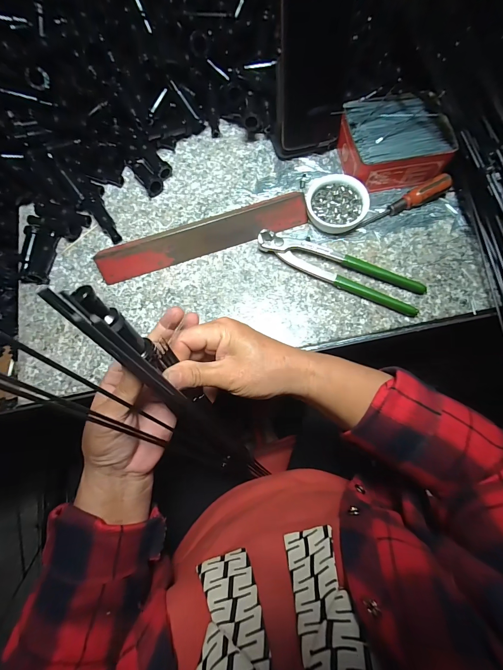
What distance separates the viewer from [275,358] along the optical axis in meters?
0.244

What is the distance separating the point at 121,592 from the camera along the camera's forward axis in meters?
0.257

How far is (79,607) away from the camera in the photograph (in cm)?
23.6

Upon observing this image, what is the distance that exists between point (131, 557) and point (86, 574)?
0.035 m

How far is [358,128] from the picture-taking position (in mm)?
376

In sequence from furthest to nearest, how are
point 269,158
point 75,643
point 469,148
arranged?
point 269,158, point 469,148, point 75,643

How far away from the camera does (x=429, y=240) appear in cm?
37.6

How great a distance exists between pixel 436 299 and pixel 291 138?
0.269 metres

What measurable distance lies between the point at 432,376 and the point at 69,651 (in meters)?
0.633

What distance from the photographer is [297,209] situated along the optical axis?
0.377 m

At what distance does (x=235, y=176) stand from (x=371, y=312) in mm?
255

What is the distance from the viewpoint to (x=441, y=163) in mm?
366

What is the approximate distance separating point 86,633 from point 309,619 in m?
0.183

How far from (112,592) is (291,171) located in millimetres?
494

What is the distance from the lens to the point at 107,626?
0.250 meters

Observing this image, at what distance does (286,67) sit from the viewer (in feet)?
1.088

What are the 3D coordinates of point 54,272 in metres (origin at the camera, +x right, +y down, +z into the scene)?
(-0.245, -0.078, 0.376)

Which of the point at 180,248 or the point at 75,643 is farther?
the point at 180,248

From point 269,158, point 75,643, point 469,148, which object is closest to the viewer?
point 75,643

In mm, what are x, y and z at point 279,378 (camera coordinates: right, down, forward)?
(23, 35, 245)

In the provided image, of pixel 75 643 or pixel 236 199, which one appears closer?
pixel 75 643

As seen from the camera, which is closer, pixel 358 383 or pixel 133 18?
pixel 358 383

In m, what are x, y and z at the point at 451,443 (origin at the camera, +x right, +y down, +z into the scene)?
(0.163, 0.089, 0.247)
